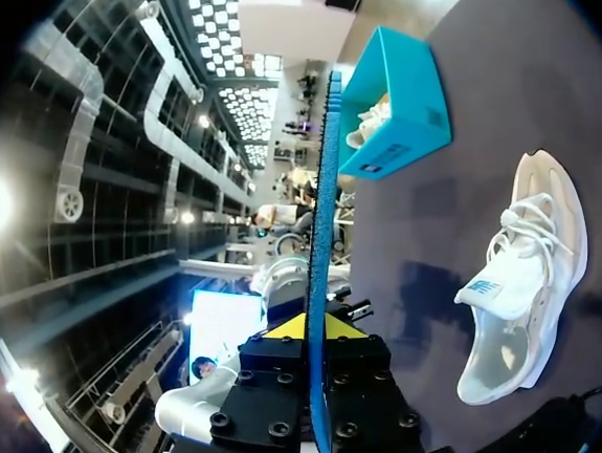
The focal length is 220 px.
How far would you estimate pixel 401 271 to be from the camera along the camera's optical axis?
50.1 cm

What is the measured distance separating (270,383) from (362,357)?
3.5 centimetres

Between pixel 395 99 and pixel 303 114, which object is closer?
pixel 395 99

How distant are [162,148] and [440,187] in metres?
6.76

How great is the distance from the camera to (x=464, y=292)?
130 mm

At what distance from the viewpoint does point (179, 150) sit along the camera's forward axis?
591.4 centimetres

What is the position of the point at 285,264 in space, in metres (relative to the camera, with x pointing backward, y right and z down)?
(-0.328, -0.024, 0.057)

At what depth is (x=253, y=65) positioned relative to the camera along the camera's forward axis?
18.261 ft

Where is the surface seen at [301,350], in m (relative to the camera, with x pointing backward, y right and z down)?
(-0.074, -0.001, 0.047)

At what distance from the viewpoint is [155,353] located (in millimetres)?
4871

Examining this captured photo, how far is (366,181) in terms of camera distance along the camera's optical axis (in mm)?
775

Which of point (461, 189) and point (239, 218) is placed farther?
point (239, 218)

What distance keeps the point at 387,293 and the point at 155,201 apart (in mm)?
6666

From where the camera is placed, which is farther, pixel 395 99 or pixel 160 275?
pixel 160 275

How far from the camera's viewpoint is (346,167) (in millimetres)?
596

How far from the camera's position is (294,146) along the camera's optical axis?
6857 millimetres

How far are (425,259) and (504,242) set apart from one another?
0.921ft
